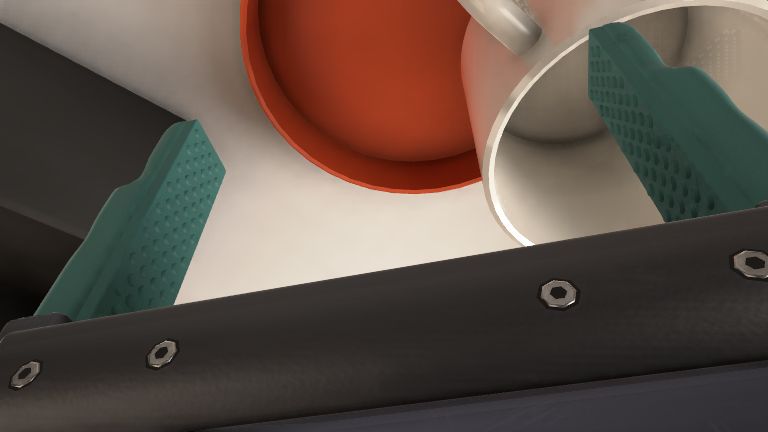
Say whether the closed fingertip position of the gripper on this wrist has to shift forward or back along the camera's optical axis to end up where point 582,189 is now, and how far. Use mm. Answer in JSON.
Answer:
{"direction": "forward", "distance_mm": 95}

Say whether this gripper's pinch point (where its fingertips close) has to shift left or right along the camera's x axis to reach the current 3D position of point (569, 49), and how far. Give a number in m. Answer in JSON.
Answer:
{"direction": "right", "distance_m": 0.053}

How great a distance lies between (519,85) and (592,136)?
0.129 metres

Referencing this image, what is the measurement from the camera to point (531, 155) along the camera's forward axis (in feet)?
0.857

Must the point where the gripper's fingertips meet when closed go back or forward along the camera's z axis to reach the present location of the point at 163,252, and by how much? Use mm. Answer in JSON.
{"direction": "back", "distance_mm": 26}

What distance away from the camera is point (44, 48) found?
27.4cm

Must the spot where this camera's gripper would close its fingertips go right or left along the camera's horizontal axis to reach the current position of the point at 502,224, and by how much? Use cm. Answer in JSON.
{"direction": "right", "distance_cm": 4.3}

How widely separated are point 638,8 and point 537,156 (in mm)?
122

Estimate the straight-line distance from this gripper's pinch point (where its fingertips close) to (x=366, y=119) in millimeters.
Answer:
157

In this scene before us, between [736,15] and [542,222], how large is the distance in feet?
0.331

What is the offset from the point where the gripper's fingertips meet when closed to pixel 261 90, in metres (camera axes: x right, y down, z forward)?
(-0.064, -0.032, 0.114)

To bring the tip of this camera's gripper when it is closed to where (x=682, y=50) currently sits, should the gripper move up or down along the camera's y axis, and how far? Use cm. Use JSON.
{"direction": "up", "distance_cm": 4.5}

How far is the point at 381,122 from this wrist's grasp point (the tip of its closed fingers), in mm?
158

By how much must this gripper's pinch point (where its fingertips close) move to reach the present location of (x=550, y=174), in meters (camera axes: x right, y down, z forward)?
(0.080, 0.011, 0.103)

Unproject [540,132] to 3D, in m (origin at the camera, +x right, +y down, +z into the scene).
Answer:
(0.081, -0.043, 0.268)

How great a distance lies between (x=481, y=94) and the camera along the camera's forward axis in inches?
7.47

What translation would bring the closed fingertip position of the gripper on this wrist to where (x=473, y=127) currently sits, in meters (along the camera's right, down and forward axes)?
(0.034, -0.003, 0.053)

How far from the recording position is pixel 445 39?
0.895 feet

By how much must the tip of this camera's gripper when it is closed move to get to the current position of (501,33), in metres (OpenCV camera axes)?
(0.035, -0.025, 0.010)

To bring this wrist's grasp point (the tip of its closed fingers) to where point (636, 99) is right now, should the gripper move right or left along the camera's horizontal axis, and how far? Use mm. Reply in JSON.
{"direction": "right", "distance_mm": 52}
